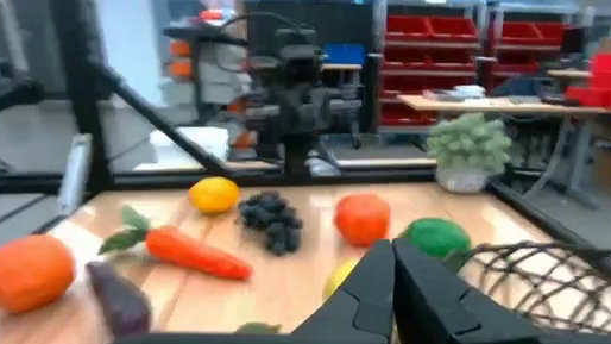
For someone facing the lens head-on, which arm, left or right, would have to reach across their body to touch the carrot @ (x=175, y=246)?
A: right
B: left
B: left
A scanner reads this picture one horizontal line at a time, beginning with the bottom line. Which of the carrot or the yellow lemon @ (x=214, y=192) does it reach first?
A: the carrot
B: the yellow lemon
A: the carrot
